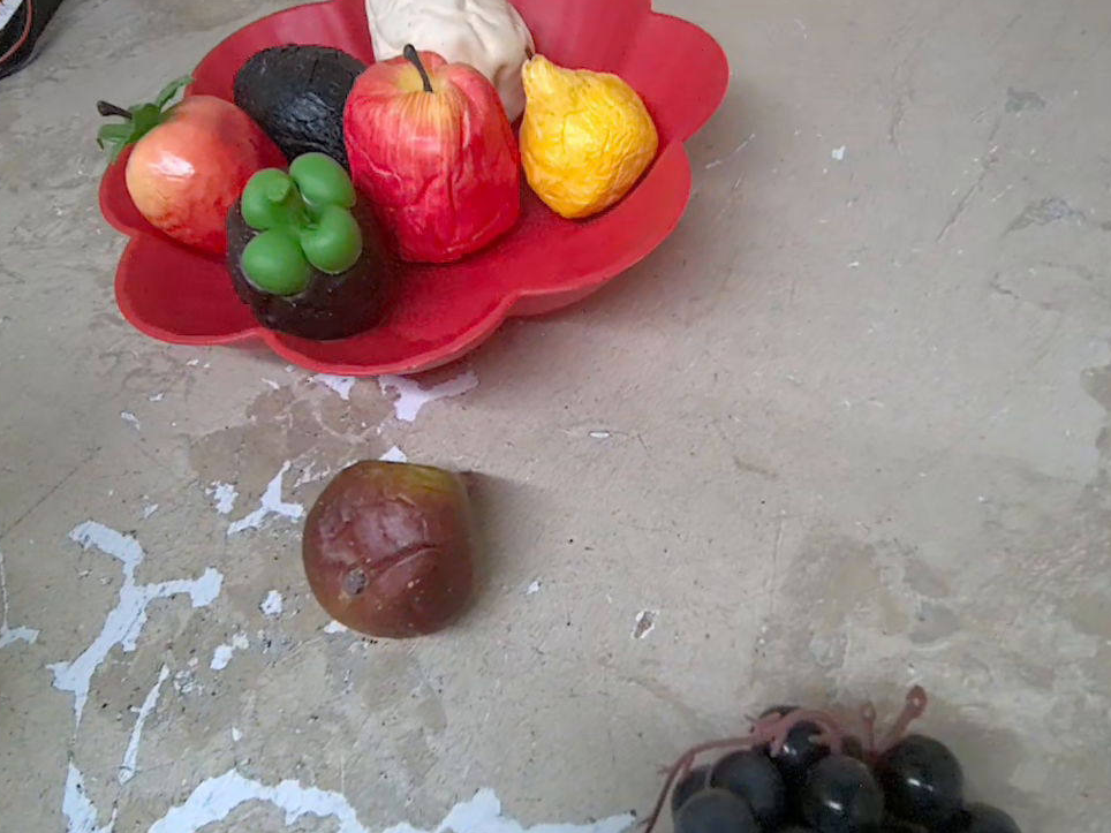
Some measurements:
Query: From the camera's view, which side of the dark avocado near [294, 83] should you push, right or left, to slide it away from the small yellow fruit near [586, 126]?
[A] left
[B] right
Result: B
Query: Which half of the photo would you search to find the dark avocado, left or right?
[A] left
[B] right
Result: A
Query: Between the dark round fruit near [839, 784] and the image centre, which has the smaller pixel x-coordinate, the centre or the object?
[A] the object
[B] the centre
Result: B
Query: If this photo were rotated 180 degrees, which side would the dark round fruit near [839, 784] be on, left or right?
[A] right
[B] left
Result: B
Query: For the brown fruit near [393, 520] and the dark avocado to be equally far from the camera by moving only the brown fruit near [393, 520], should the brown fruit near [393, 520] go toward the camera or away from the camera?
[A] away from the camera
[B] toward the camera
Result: A
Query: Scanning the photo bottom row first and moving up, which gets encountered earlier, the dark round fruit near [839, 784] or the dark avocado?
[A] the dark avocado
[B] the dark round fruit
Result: B
